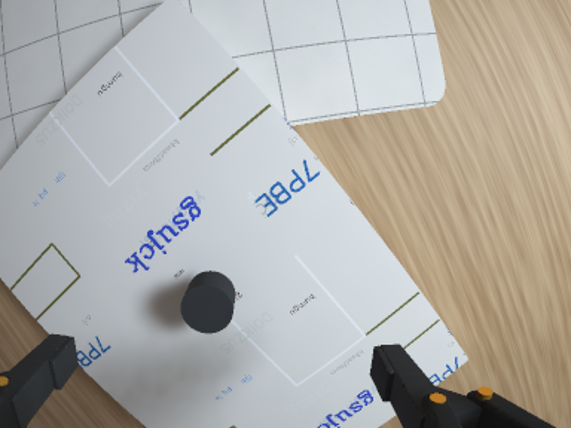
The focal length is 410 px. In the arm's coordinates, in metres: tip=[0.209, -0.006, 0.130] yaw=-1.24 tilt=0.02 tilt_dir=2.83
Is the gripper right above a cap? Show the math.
Cap: pixel (208, 302)
Where the gripper would land: (227, 315)
Gap right in the picture ~ -0.008 m
Gap up in the picture ~ 0.006 m
Picture right, in the arm's axes = (cos(yaw), sin(yaw)) = (cos(-1.24), sin(-1.24)) = (0.325, -0.946)
Picture up, in the arm's axes = (-sin(yaw), cos(yaw)) = (0.946, 0.325)
Move = gap right * picture right + gap up * picture up = -0.008 * (0.325, -0.946) + 0.006 * (0.946, 0.325) = (0.003, 0.010) m
New position = tip + move = (0.209, -0.006) + (0.003, 0.010) = (0.212, 0.004) m
Distance to move = sqrt(0.003**2 + 0.010**2) = 0.010 m
Lined up (within 0.02 m)? 0.010 < 0.02, so yes
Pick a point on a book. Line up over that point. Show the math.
Book: pixel (180, 208)
Where the gripper would land: (227, 315)
Gap right in the picture ~ -0.023 m
Gap up in the picture ~ 0.042 m
Picture right, in the arm's axes = (cos(yaw), sin(yaw)) = (cos(-1.24), sin(-1.24)) = (0.325, -0.946)
Picture up, in the arm's axes = (-sin(yaw), cos(yaw)) = (0.946, 0.325)
Move = gap right * picture right + gap up * picture up = -0.023 * (0.325, -0.946) + 0.042 * (0.946, 0.325) = (0.032, 0.035) m
New position = tip + move = (0.209, -0.006) + (0.032, 0.035) = (0.241, 0.029) m
Distance to move = sqrt(0.032**2 + 0.035**2) = 0.047 m
Lined up to begin with (within 0.02 m)? 0.047 >= 0.02, so no
